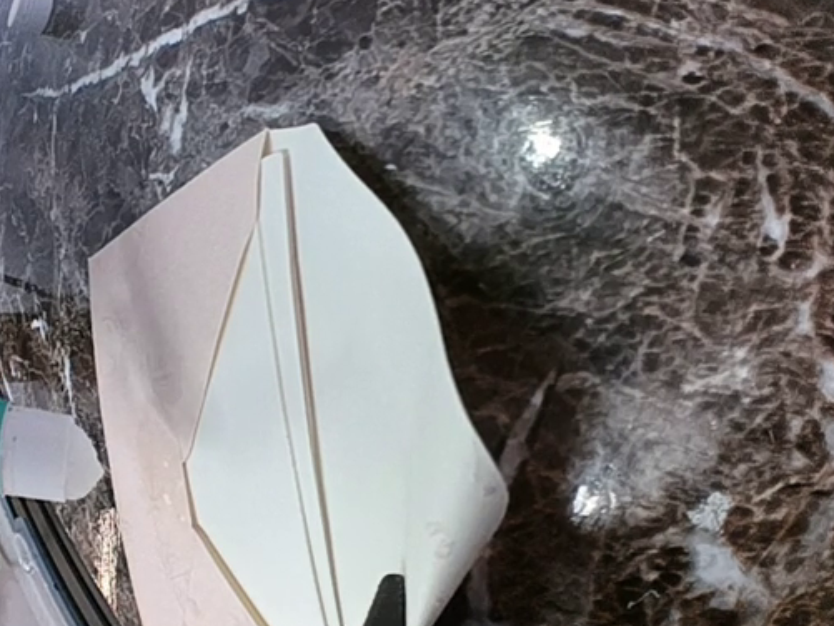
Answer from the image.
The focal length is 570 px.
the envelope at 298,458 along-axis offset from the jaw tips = 3 centimeters
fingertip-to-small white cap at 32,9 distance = 34 centimeters
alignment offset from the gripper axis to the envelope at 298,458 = 2 centimeters left, 1 centimeter up
